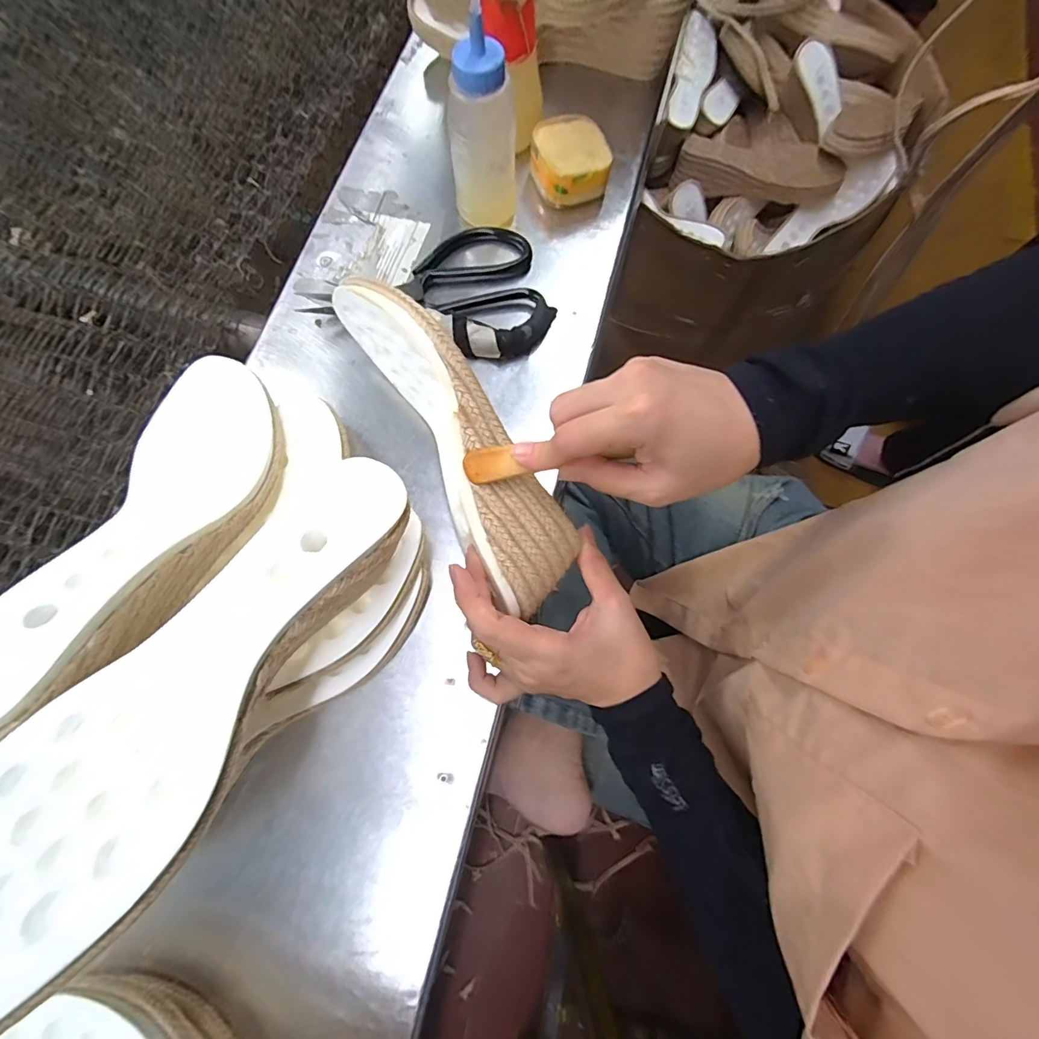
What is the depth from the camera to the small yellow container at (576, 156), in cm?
40.0
